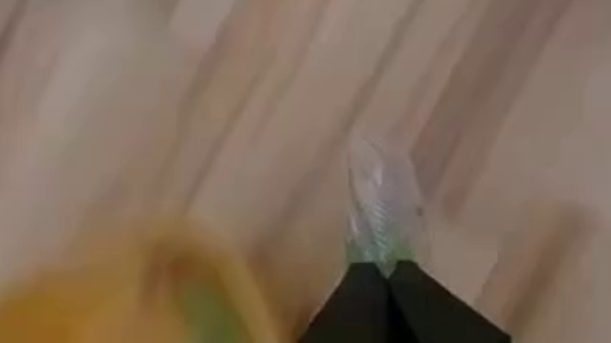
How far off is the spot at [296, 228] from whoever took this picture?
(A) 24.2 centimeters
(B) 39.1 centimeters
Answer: A
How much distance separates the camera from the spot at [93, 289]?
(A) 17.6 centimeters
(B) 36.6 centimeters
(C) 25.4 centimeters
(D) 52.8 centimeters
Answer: C
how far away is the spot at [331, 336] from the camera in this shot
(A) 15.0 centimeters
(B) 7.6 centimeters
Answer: B
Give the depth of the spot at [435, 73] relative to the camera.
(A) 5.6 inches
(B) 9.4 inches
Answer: B
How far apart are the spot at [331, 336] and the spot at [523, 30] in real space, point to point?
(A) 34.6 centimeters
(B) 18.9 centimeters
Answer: B
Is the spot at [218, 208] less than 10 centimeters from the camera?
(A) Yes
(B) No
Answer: B
